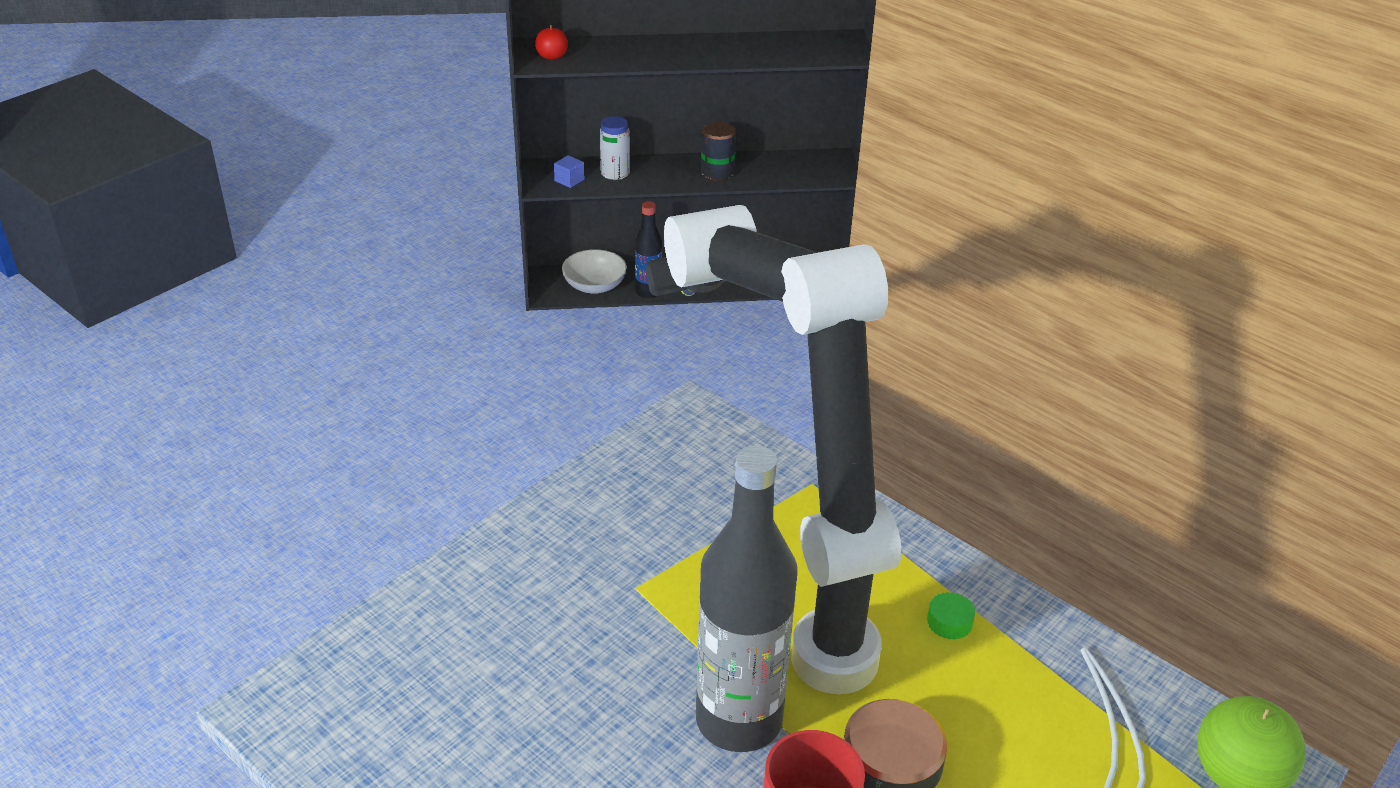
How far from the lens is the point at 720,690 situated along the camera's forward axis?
114.6 centimetres

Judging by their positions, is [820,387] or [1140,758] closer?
[820,387]

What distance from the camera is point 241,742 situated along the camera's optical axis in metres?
1.19

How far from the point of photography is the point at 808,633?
1247 mm

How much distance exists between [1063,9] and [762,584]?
68.9cm

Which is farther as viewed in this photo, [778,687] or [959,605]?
[959,605]

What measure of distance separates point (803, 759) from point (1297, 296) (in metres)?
0.67

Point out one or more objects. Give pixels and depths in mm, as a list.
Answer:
- can (897, 744): 1158 mm
- cap (951, 615): 1291 mm

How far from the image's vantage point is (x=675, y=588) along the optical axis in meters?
1.33

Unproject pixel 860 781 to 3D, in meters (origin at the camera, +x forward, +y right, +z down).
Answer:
(1.084, 0.124, 0.299)

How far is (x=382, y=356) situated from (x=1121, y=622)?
1825 mm

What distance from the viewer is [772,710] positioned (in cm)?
116.9

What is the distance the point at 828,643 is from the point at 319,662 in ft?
1.49

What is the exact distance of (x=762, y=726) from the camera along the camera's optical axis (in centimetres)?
117.5

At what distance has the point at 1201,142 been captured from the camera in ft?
4.44

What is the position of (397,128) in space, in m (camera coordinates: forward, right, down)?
(3.816, -0.822, -0.721)

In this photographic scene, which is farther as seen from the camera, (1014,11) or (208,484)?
(208,484)

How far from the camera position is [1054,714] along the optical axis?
4.031 ft
